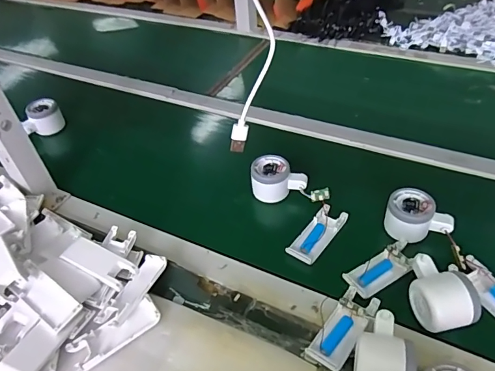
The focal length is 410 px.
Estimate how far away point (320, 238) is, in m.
0.569
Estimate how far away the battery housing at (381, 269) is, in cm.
52.3
